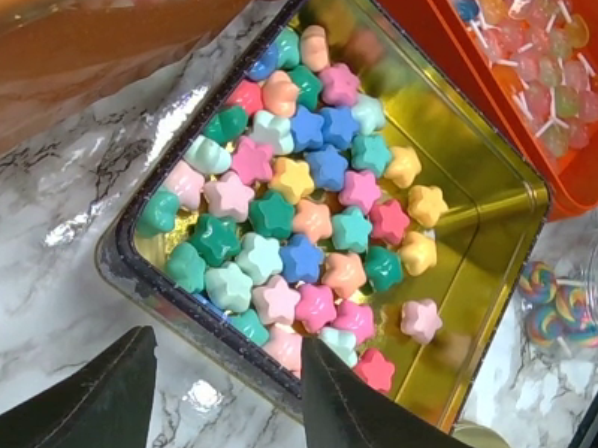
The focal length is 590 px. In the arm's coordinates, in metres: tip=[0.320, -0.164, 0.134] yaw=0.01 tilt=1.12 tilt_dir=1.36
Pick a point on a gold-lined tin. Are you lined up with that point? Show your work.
Gold-lined tin: pixel (500, 202)
Where the gripper would land if it went straight down: (122, 368)
Offset right in the picture ≈ 0.203 m
Offset up in the picture ≈ 0.094 m
Picture right, in the arm's axes = (cos(yaw), sin(yaw)) = (cos(0.01), sin(0.01)) = (1.000, 0.010)
Picture up, in the arm's axes = (-sin(yaw), cos(yaw)) = (-0.010, 1.000)
Move = offset right × picture right + offset up × picture up = 0.203 × (1.000, 0.010) + 0.094 × (-0.010, 1.000) = (0.202, 0.096) m
Goal = tip + move = (0.320, -0.164) + (0.202, 0.096) = (0.522, -0.068) m
Distance to move = √(0.202² + 0.096²) = 0.224 m
Lined up (within 0.02 m)? 0.224 ≥ 0.02, so no
